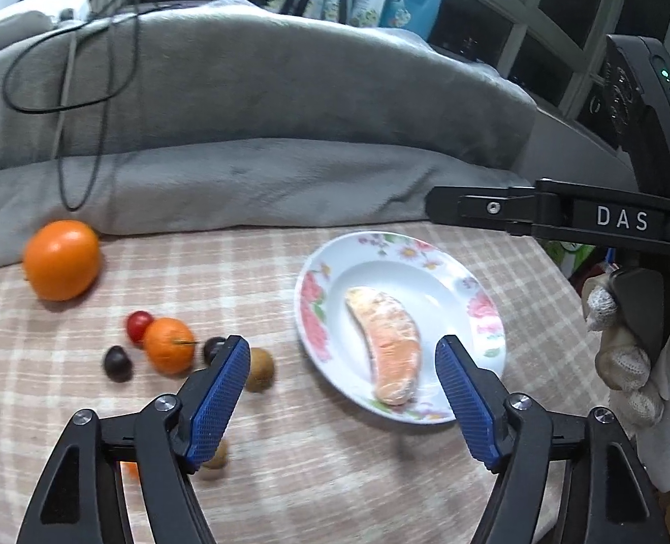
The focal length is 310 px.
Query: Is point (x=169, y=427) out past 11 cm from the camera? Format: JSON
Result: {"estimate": false}
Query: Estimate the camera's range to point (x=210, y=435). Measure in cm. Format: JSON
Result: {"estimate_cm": 7.4}
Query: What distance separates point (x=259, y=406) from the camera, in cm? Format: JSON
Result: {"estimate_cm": 19.5}
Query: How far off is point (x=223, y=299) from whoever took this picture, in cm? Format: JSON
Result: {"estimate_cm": 24.6}
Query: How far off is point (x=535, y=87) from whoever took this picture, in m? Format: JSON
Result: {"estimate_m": 1.222}
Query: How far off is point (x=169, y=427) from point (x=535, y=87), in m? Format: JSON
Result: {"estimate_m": 1.924}
